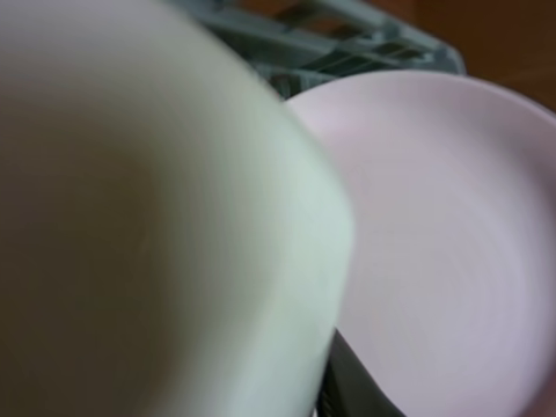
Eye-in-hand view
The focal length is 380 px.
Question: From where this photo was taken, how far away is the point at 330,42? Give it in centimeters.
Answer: 25.3 cm

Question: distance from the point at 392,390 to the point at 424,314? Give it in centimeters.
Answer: 3.6 cm

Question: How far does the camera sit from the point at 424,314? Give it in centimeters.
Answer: 15.7 cm

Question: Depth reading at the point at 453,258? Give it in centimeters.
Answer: 15.4 cm

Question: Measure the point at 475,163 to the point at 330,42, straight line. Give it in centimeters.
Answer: 14.8 cm

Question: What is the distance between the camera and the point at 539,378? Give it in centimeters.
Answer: 14.9 cm

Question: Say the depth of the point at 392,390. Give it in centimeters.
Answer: 15.9 cm

